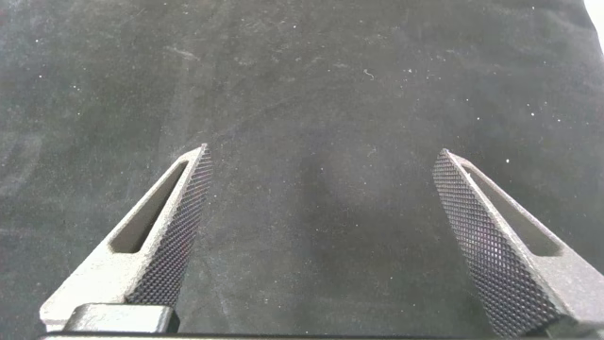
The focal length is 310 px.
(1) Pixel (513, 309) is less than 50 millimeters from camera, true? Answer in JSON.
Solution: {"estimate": false}
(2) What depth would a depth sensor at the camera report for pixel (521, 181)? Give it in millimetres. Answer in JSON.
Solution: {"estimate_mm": 212}
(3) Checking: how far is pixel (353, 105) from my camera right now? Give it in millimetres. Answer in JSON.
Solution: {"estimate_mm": 231}
